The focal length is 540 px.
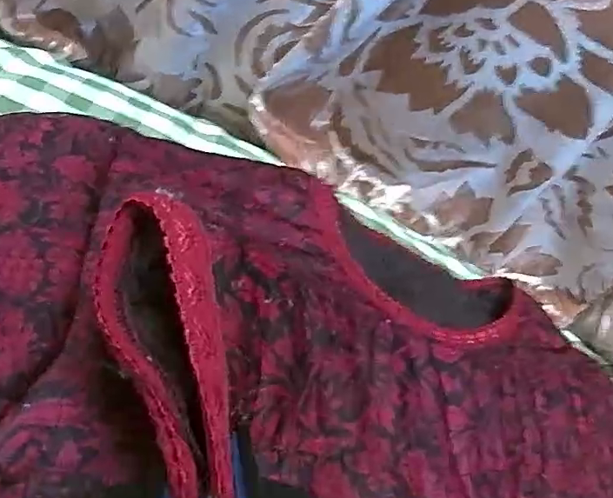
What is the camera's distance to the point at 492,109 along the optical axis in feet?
1.167

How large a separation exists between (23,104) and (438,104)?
0.268 m

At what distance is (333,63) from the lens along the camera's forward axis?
33.5 cm

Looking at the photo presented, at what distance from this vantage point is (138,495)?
83 mm

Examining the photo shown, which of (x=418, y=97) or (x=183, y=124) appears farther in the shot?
(x=418, y=97)

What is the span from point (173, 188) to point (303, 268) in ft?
0.224

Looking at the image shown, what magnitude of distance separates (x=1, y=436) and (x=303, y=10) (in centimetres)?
27.6

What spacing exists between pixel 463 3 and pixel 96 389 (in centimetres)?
31.3

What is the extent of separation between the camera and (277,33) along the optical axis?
314 millimetres

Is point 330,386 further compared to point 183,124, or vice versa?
point 183,124

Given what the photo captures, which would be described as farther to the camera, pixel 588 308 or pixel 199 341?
pixel 588 308

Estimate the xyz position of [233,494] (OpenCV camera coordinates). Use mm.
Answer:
(-12, 44, 89)

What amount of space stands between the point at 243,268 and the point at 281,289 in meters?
0.019

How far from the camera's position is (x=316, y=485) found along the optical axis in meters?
0.174

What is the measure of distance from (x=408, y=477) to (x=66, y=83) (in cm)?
26.8

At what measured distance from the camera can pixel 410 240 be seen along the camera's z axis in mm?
379

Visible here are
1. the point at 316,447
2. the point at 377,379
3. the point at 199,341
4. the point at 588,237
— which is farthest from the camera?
the point at 588,237

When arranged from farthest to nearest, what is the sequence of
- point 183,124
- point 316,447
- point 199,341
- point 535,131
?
point 535,131
point 183,124
point 316,447
point 199,341

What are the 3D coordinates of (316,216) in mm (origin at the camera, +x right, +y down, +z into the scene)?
(5, -16, 274)

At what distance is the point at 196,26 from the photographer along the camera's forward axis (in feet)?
1.028

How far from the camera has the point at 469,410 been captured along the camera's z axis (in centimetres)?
24.8

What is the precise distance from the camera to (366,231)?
306 mm

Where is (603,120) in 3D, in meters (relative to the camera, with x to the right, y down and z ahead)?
(0.216, -0.095, 0.334)
